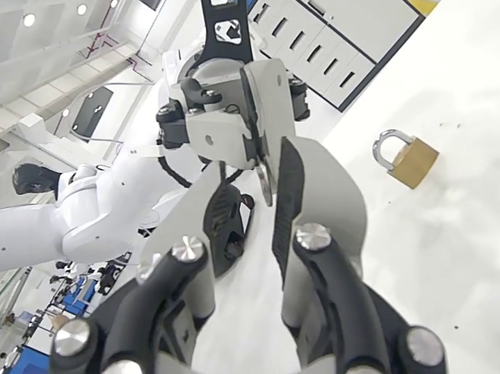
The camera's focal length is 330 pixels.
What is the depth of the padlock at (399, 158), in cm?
30.8
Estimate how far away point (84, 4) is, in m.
5.461
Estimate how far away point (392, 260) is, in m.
0.306
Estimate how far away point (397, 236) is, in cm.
31.6
